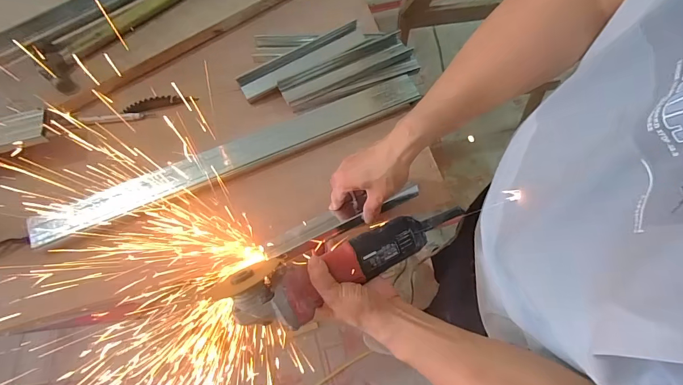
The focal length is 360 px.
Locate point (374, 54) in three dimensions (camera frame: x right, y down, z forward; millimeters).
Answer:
(57, -239, 626)

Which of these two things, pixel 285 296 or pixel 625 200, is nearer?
pixel 625 200

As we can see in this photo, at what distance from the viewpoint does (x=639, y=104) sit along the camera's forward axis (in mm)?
226

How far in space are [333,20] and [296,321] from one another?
558 millimetres

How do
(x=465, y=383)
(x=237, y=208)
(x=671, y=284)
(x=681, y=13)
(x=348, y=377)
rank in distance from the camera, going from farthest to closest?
1. (x=348, y=377)
2. (x=237, y=208)
3. (x=465, y=383)
4. (x=681, y=13)
5. (x=671, y=284)

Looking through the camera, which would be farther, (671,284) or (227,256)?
(227,256)

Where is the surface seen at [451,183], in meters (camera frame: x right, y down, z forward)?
(0.419, -0.036, 1.369)

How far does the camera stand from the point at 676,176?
194mm

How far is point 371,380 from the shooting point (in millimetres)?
1140

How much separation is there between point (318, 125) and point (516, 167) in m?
0.316

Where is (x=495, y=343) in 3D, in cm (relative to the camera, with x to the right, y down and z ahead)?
(15.8, 15.5, 36.9)

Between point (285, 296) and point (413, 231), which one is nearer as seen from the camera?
point (285, 296)

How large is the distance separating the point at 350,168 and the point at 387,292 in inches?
6.36

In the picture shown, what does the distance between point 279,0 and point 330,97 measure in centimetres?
23.7

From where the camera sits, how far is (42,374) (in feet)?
3.639

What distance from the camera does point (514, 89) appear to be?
0.367 metres

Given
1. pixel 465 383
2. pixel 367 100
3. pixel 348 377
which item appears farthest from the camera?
pixel 348 377

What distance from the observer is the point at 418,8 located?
93.2 centimetres

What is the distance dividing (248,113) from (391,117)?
0.237 m

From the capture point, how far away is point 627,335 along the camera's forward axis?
7.98 inches

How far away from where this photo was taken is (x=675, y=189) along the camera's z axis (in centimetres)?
19.2

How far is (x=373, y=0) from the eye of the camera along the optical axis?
1.727 meters

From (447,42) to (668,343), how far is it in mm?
1505
